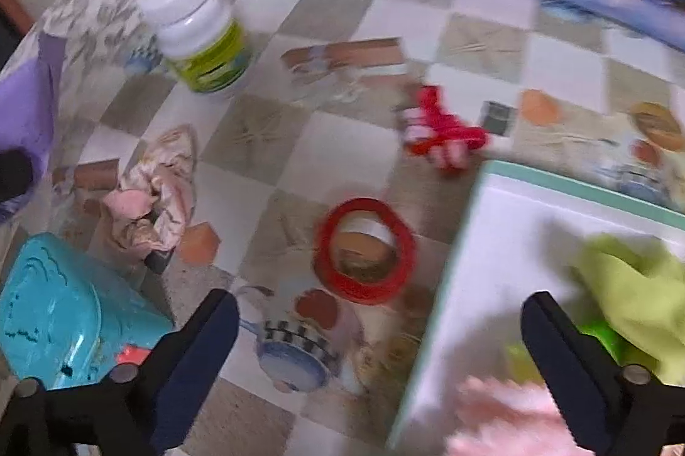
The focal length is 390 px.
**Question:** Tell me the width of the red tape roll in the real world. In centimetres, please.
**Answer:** 5.6 cm

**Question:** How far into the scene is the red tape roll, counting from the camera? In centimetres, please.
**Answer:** 19.9 cm

